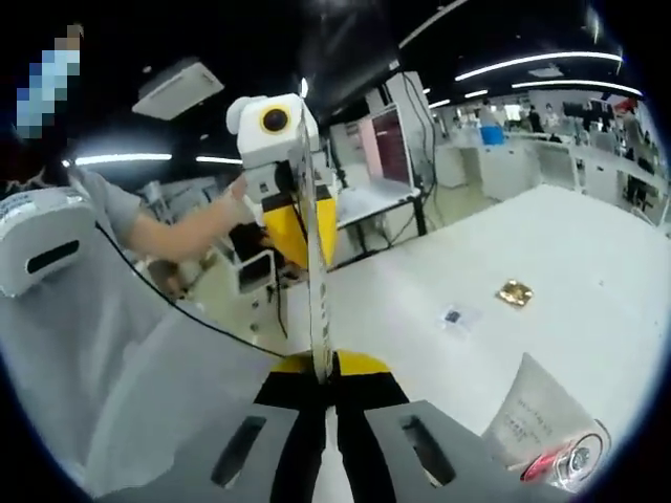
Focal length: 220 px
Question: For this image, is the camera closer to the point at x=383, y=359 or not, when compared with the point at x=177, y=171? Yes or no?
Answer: yes

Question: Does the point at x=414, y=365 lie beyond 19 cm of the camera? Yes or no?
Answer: yes

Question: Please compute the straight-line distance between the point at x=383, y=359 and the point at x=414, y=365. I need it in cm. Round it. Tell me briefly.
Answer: Somewhere around 5 cm.

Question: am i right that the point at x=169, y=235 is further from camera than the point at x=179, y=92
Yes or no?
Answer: no

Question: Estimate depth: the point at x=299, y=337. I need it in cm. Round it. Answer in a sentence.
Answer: The depth is 41 cm.

